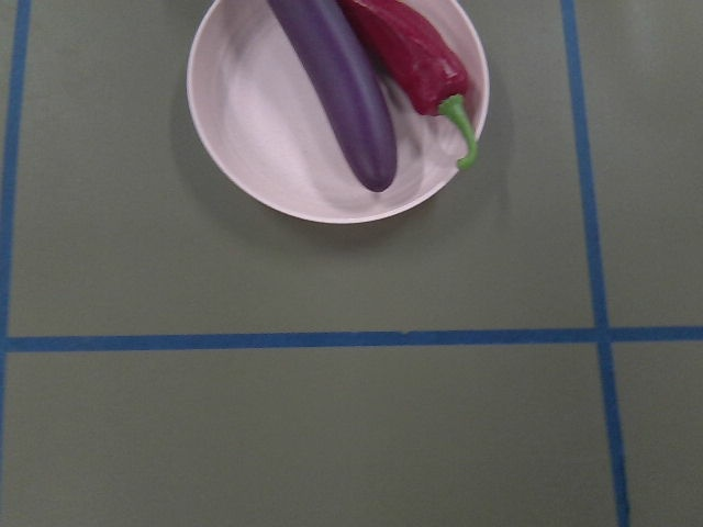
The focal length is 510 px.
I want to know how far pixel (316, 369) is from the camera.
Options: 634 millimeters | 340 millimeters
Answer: 340 millimeters
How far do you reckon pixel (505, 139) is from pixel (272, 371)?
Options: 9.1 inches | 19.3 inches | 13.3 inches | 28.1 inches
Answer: 9.1 inches
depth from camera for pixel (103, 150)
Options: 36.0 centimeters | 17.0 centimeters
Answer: 36.0 centimeters
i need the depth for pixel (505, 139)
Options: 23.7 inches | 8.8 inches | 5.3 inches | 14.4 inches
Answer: 14.4 inches
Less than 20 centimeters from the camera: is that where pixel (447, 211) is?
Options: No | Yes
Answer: No
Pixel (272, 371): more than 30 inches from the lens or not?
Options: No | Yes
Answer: No
